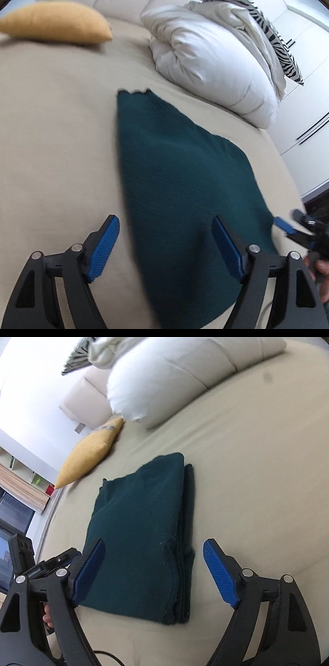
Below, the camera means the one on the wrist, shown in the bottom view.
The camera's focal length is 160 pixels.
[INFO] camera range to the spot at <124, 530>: 24 cm.
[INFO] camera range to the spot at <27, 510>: 208 cm.
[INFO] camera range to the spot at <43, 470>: 190 cm.
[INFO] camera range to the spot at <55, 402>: 147 cm.
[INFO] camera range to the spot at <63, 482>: 72 cm.
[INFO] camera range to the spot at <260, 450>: 19 cm.
